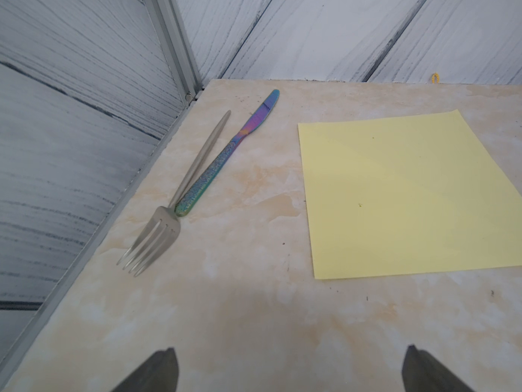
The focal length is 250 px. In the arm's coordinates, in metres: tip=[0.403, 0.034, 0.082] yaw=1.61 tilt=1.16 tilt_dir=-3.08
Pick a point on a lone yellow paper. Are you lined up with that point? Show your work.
Lone yellow paper: at (417, 194)
Spot straight below the gripper: (286, 382)
Gap right in the image ≈ 0.117 m
Gap up in the image ≈ 0.131 m
Image right, in the arm's axes = (cos(yaw), sin(yaw)) = (cos(1.61), sin(1.61)) = (-0.039, 0.999)
Image up, in the arm's axes = (-sin(yaw), cos(yaw)) = (-0.999, -0.039)
Move = gap right × image right + gap up × image up = 0.117 × (-0.039, 0.999) + 0.131 × (-0.999, -0.039) = (-0.135, 0.112) m
New position = tip + move = (0.403, 0.034) + (-0.135, 0.112) = (0.268, 0.146) m
Distance to move = √((-0.135)² + 0.112²) = 0.175 m
Lined up (within 0.02 m)? 0.175 ≥ 0.02, so no
